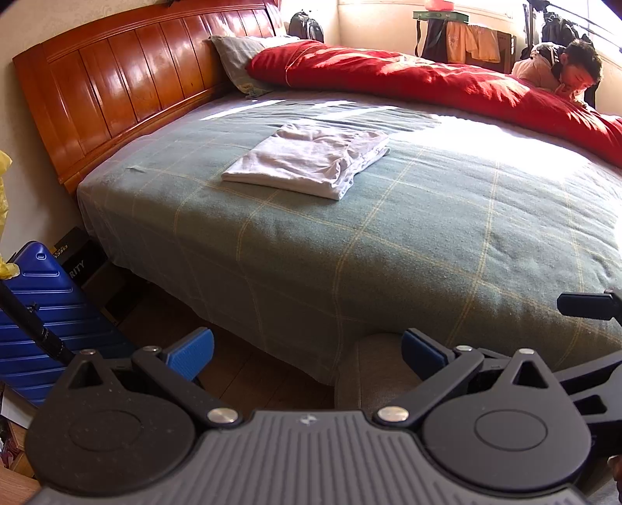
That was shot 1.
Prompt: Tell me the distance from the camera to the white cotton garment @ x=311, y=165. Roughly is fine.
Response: 0.46 m

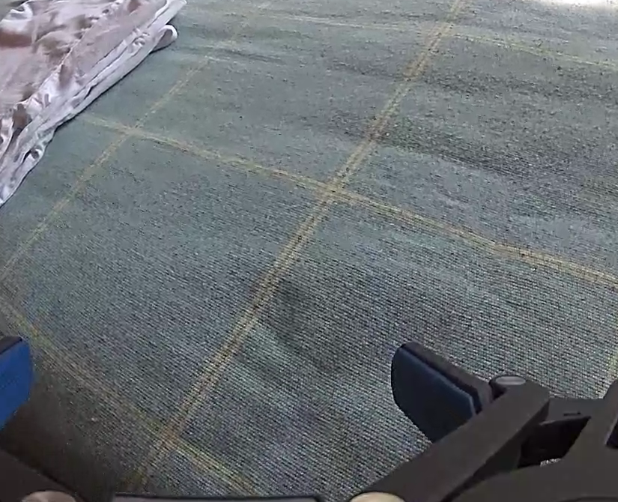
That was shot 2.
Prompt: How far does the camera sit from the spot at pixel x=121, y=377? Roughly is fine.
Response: 0.25 m

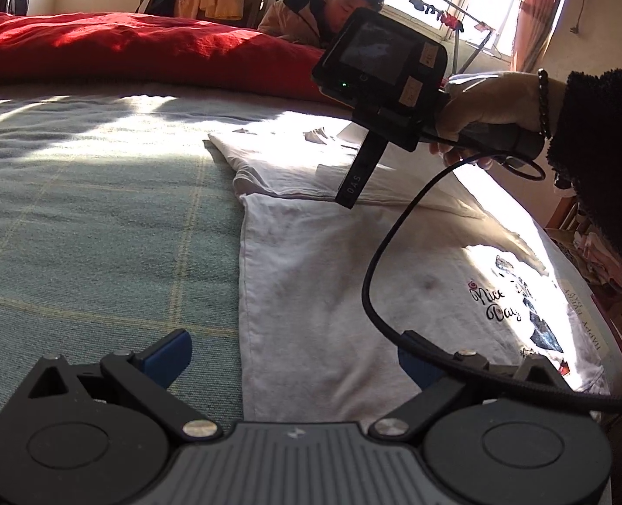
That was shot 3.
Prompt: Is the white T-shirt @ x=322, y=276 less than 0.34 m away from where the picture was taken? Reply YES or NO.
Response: YES

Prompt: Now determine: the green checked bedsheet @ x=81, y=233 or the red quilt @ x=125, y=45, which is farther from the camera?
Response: the red quilt

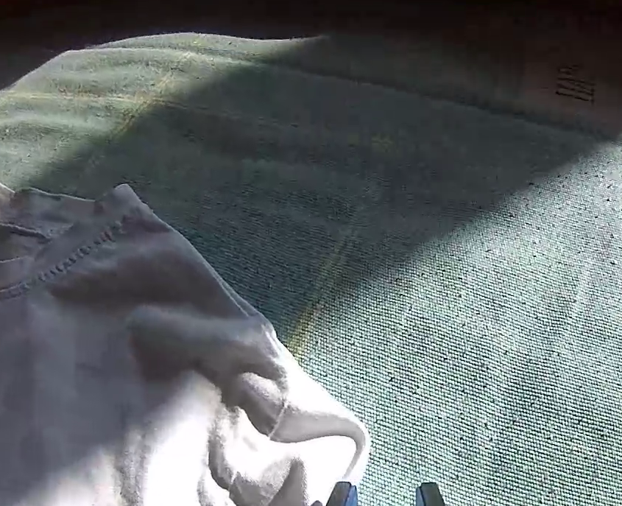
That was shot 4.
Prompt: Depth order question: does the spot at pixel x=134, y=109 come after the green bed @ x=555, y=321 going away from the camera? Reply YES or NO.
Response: YES

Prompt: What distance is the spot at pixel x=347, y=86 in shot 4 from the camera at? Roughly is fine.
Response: 0.30 m

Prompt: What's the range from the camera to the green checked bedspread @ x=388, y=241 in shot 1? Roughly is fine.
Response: 0.34 m

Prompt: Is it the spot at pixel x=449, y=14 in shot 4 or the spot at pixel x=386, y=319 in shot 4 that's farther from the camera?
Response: the spot at pixel x=449, y=14 in shot 4

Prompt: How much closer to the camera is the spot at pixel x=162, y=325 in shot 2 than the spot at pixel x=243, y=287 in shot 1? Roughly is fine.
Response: 0.19 m

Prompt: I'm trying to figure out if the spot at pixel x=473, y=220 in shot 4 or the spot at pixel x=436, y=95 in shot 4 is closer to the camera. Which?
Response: the spot at pixel x=473, y=220 in shot 4

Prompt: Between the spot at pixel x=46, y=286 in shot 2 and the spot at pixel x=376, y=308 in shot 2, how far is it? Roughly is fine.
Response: 0.18 m

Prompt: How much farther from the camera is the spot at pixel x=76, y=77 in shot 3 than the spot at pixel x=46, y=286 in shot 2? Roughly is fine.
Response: 0.18 m

